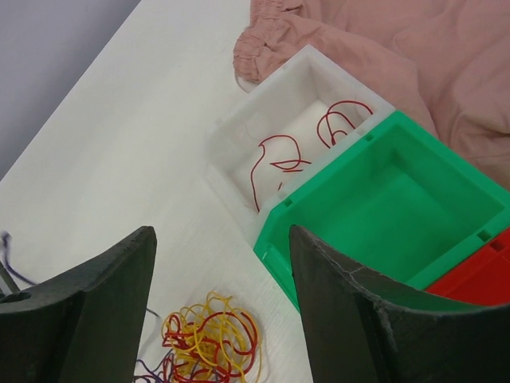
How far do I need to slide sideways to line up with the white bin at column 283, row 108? Right by 2.7 inches
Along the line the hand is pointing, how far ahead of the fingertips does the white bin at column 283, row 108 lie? 9.6 inches
